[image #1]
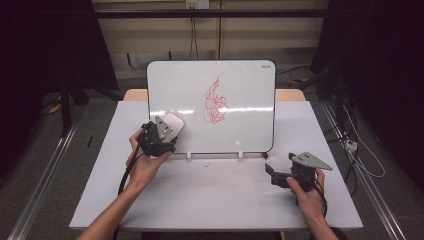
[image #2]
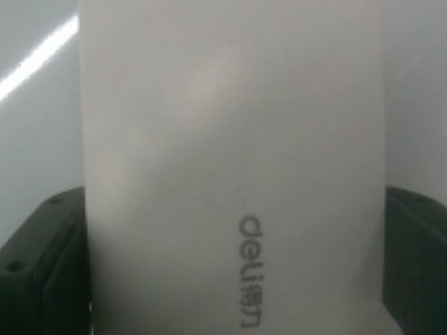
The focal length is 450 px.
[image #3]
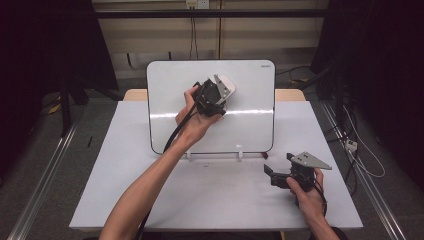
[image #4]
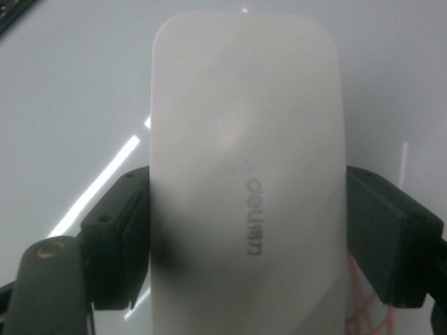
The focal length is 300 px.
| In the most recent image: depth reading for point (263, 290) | 0.09 meters |
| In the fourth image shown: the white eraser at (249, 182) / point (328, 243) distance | 0.03 meters |
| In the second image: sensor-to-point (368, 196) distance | 0.09 meters |
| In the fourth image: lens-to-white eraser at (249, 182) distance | 0.09 meters |
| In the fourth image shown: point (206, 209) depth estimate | 0.09 meters |
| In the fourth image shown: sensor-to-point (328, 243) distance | 0.09 meters |
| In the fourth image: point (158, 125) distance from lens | 0.09 meters |
